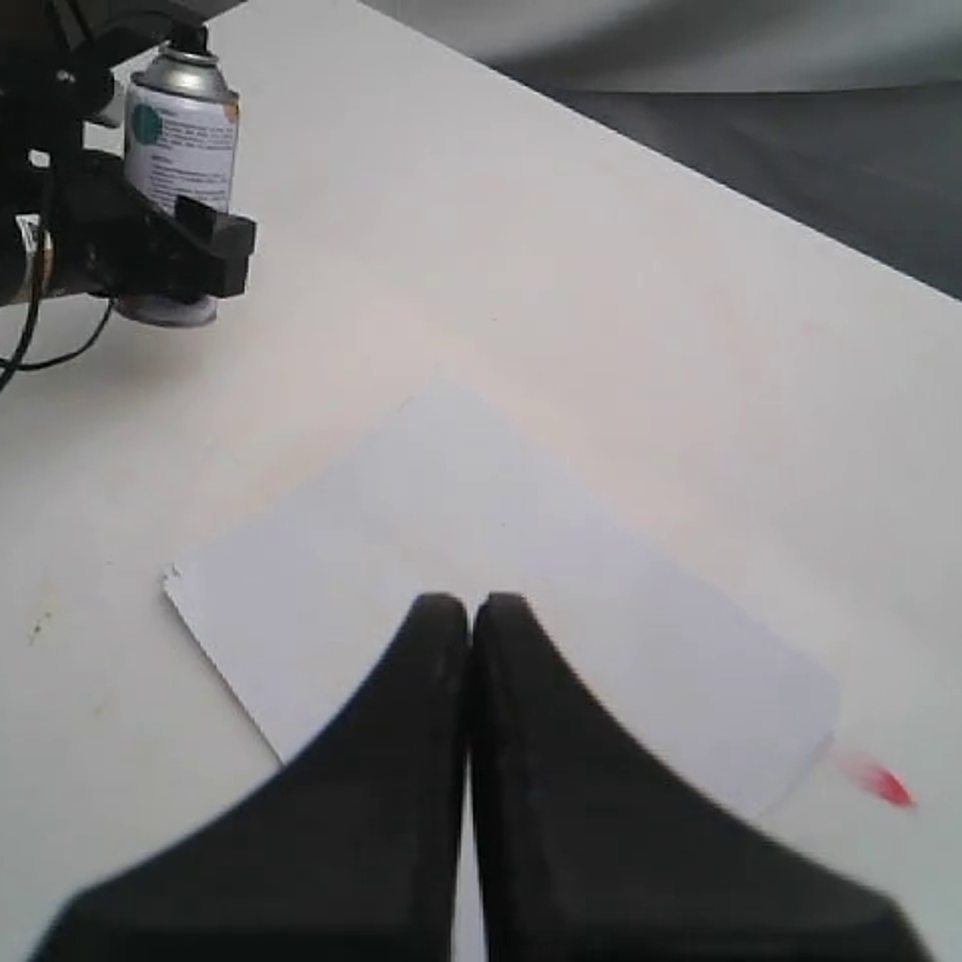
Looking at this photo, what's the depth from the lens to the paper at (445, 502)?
59.0cm.
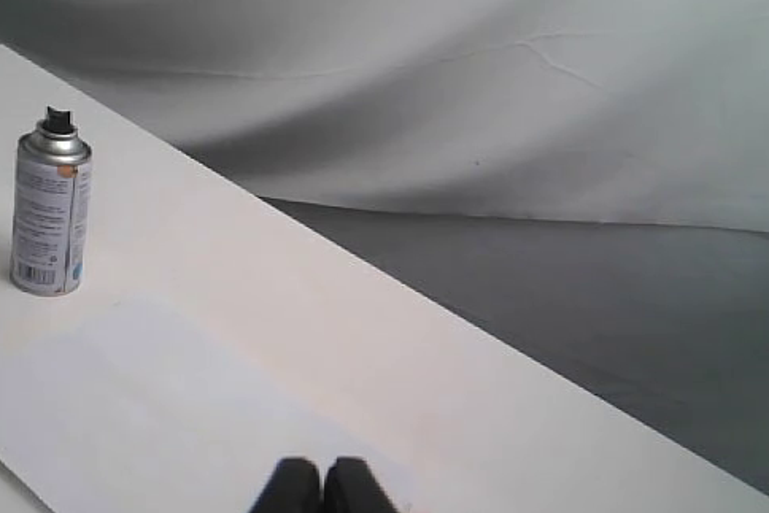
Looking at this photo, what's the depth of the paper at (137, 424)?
59.7cm.
